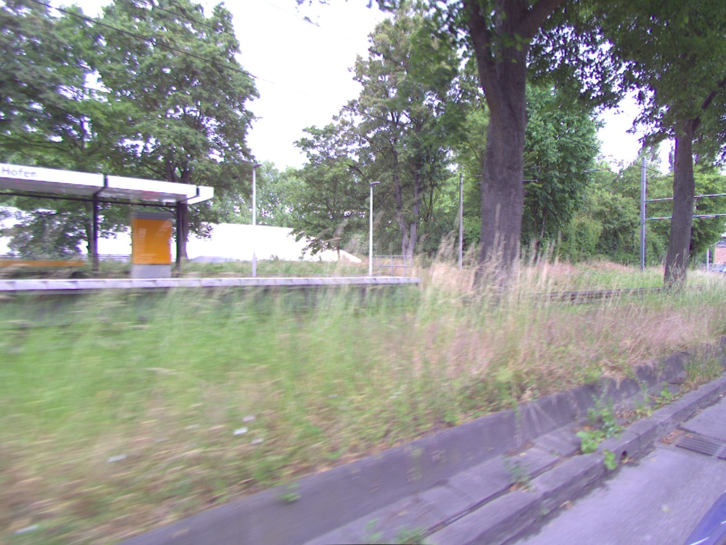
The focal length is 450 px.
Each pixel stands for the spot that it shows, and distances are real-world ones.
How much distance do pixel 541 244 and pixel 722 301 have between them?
75.8 ft

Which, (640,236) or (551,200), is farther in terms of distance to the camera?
(640,236)

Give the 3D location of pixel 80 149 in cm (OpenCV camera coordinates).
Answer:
(-1112, -467, 1808)

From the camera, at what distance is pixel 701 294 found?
8.50m

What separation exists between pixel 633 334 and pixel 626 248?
149ft

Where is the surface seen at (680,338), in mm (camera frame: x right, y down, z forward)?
(4419, 883, 6131)

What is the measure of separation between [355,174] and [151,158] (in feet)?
31.7

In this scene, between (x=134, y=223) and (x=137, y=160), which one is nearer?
(x=134, y=223)

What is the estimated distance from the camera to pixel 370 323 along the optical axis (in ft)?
14.9

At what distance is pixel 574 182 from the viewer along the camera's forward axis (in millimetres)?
28238

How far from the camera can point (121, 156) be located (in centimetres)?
2140

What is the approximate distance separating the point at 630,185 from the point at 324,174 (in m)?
42.9

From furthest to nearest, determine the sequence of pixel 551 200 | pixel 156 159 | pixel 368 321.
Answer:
pixel 551 200 > pixel 156 159 > pixel 368 321

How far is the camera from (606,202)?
39945 mm

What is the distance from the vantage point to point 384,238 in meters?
29.9

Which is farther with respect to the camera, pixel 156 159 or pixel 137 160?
pixel 156 159

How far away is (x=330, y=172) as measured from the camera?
21710 millimetres

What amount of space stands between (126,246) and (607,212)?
40122 mm

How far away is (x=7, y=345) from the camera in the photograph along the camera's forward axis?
3087mm

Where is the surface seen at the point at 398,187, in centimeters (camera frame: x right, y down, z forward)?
(193, -438, 2410)

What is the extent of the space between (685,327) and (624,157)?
179ft

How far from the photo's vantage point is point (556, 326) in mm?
5061

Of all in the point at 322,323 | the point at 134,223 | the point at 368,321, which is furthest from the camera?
the point at 134,223
